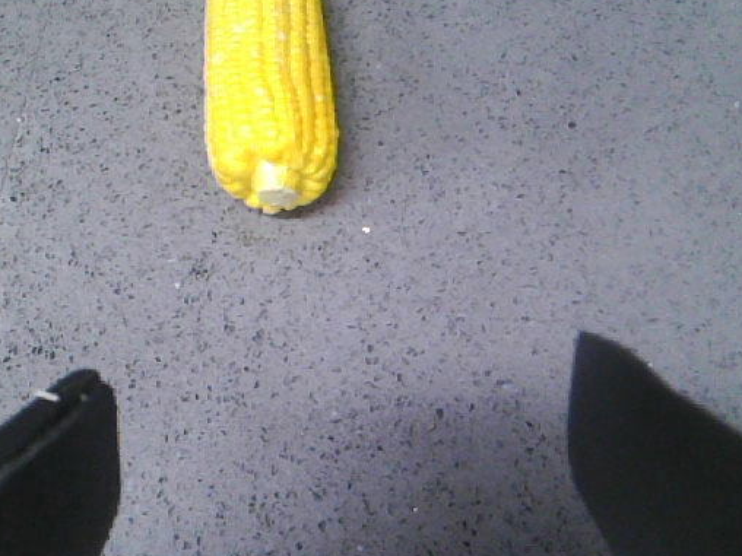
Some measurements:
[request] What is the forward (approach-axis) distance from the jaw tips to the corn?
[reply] About 17.7cm.
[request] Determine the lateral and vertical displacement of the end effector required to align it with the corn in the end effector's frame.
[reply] 2.9cm to the left, 3.6cm up.
